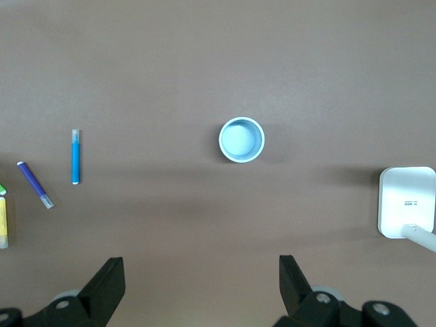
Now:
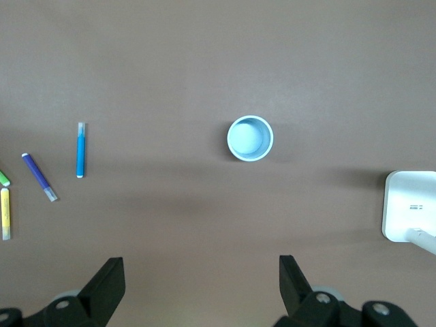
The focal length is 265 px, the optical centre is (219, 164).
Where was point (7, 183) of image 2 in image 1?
[4, 192]
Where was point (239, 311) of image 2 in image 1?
[238, 313]
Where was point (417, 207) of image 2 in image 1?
[412, 203]
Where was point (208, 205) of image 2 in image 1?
[203, 207]
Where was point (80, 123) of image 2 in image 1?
[74, 130]
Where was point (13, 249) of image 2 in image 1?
[11, 258]
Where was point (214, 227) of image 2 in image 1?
[210, 230]
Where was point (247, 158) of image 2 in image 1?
[240, 159]
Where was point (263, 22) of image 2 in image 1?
[252, 25]
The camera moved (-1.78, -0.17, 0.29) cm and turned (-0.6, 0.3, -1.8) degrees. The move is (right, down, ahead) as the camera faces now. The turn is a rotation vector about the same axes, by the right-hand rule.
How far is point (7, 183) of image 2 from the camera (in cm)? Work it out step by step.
Same point in image 1: (4, 192)
Lens distortion: small
Corrected for the turn = (4, 192) rotated by (0.6, -0.3, 1.8) degrees = (1, 183)
Parallax in x = 1 − 7 = -6 px, too small to triangulate
Depth ≈ 64.0 cm
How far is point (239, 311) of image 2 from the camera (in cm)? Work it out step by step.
Same point in image 1: (238, 313)
Lens distortion: small
Corrected for the turn = (238, 313) rotated by (0.6, -0.3, 1.8) degrees = (232, 310)
Parallax in x = 232 − 239 = -7 px, too small to triangulate
Depth ≈ 66.9 cm
